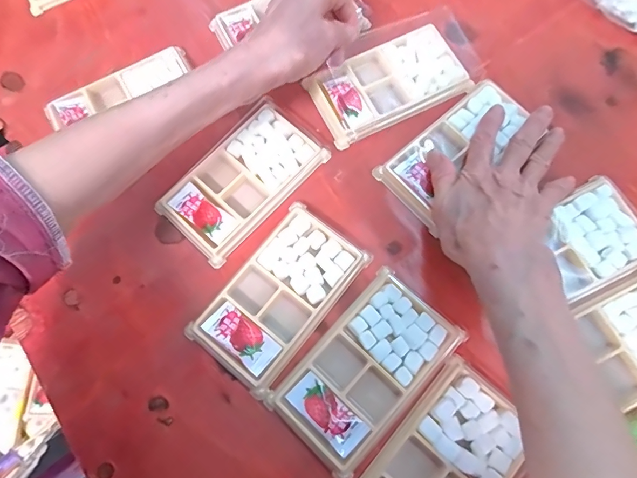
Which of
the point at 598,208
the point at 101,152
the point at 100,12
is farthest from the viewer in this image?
the point at 100,12

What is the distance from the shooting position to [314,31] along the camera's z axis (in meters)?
0.29

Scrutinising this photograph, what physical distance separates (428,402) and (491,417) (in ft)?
0.14

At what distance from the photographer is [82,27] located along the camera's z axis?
1.402ft

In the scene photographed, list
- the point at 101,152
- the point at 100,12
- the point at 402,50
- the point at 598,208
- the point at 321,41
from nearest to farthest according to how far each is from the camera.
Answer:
the point at 101,152 < the point at 321,41 < the point at 598,208 < the point at 402,50 < the point at 100,12

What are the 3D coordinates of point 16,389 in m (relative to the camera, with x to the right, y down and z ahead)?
(-0.388, 0.193, 0.541)

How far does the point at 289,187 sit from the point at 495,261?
17.7 centimetres

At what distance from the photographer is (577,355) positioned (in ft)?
0.70

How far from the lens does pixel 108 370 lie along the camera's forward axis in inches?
12.64

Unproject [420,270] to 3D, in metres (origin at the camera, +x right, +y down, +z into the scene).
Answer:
(0.084, 0.025, 0.344)

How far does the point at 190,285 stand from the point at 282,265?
77mm

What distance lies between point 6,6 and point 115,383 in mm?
412

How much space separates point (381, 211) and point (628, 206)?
0.19 meters

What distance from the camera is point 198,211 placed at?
34.5 centimetres

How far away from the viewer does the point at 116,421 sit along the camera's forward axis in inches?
12.32

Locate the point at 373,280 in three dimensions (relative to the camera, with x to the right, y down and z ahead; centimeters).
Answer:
(4.3, 3.3, 33.1)

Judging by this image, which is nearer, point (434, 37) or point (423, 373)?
point (423, 373)

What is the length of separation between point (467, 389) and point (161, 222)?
0.901 feet

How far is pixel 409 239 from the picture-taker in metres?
0.35

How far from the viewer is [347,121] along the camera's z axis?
0.37 metres

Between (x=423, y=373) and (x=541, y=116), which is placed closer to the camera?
(x=423, y=373)

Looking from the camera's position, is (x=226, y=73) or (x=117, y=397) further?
(x=117, y=397)

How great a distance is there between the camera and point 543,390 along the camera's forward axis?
0.20 m
